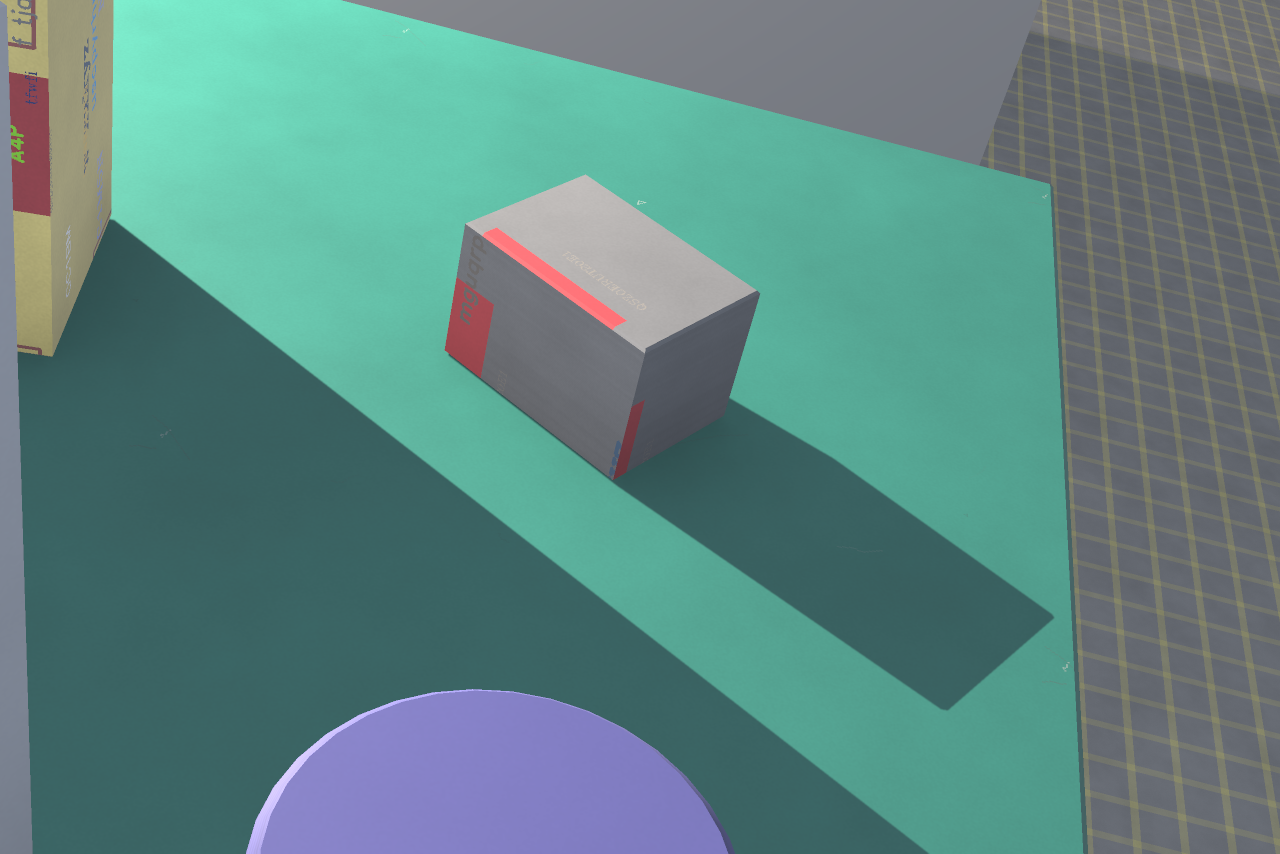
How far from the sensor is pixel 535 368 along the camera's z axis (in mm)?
466

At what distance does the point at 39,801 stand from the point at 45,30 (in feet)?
0.56

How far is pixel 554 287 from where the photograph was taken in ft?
1.47

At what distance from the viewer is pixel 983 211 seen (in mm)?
609

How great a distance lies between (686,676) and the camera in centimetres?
41.6

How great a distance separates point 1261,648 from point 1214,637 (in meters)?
0.05

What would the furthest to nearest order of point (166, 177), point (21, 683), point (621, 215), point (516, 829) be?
point (166, 177), point (621, 215), point (516, 829), point (21, 683)

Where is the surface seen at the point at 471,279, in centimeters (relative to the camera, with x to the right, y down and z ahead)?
(-4.5, -3.9, 47.0)

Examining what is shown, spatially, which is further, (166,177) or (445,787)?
(166,177)

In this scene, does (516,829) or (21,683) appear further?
(516,829)

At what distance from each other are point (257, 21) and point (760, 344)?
0.22 m

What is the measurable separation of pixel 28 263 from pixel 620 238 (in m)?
0.15

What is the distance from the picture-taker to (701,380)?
1.538 ft

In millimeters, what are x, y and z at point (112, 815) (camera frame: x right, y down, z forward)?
(-106, 78, 356)

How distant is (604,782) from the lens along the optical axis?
266 mm

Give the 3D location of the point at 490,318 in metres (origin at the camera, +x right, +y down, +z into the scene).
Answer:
(-0.040, -0.029, 0.471)

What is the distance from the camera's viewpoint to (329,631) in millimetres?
404

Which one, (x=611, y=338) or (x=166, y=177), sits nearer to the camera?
(x=611, y=338)

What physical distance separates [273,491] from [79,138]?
0.340 ft

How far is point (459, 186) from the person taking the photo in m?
0.56

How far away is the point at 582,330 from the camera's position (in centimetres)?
44.8

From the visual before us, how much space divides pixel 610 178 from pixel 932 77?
0.34m

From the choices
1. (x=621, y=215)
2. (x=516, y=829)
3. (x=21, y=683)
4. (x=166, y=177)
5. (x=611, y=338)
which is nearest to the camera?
(x=21, y=683)
